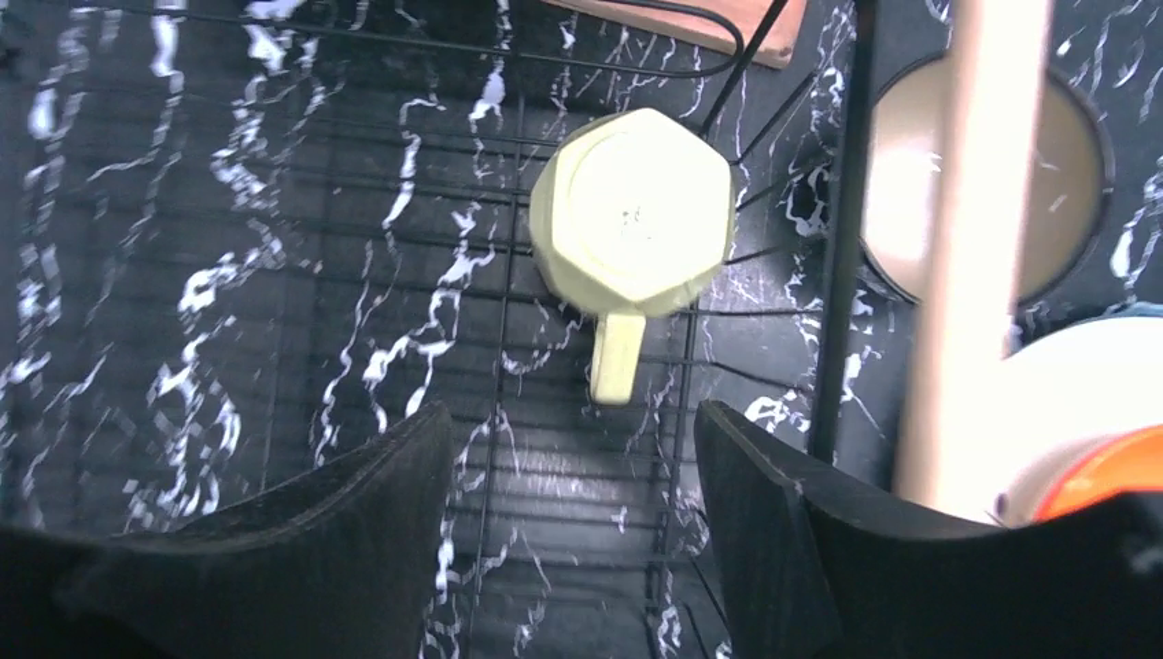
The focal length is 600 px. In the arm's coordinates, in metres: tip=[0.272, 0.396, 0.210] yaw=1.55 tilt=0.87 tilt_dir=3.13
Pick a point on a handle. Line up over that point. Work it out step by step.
Handle: pixel (619, 335)
Going straight down, the gripper lands at: (578, 368)
Offset right in the image ≈ 0.017 m
Offset up in the image ≈ 0.019 m
Image right, in the arm's axes = (cos(yaw), sin(yaw)) = (cos(1.55), sin(1.55)) = (0.021, 1.000)
Image up, in the arm's axes = (-sin(yaw), cos(yaw)) = (-1.000, 0.021)
Move = offset right × image right + offset up × image up = 0.017 × (0.021, 1.000) + 0.019 × (-1.000, 0.021) = (-0.019, 0.017) m
Goal = tip + move = (0.272, 0.396) + (-0.019, 0.017) = (0.253, 0.413) m
Distance to move = √((-0.019)² + 0.017²) = 0.025 m
Lined up before the move (within 0.02 m)? 0.025 ≥ 0.02, so no
